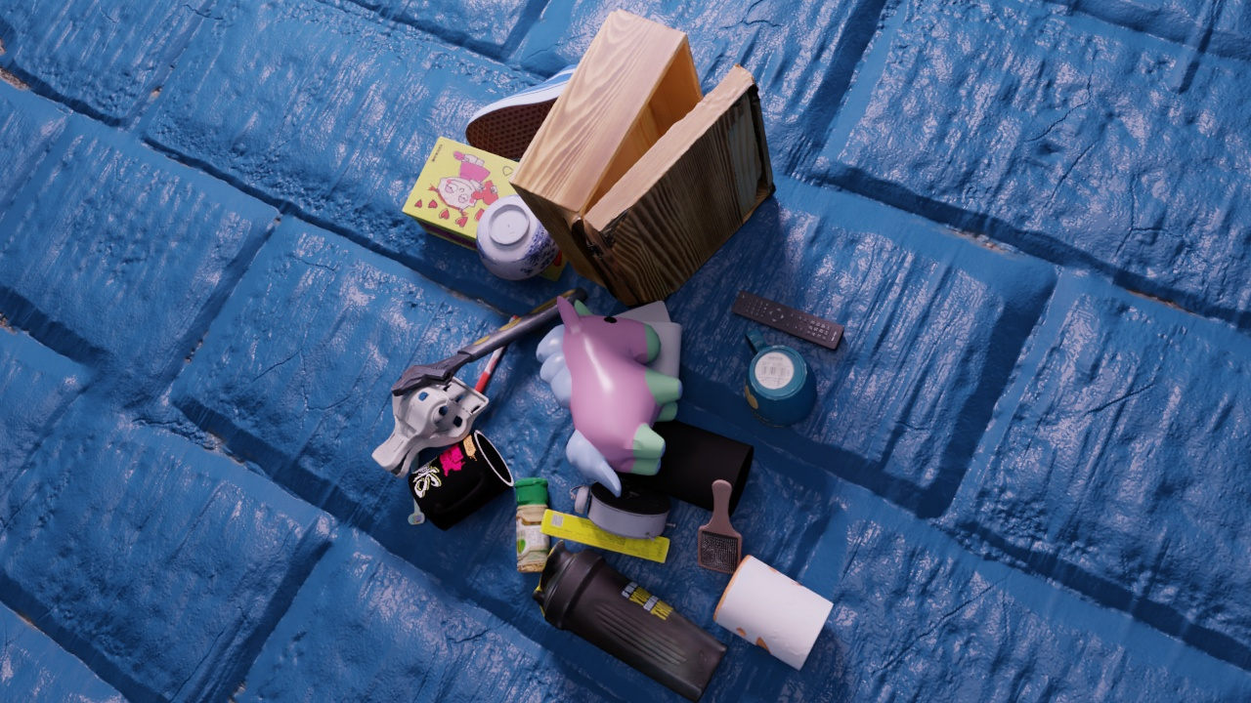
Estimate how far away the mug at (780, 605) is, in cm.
97.4
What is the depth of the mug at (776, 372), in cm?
103.4
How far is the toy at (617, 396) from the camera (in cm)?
98.9
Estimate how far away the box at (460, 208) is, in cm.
118.8
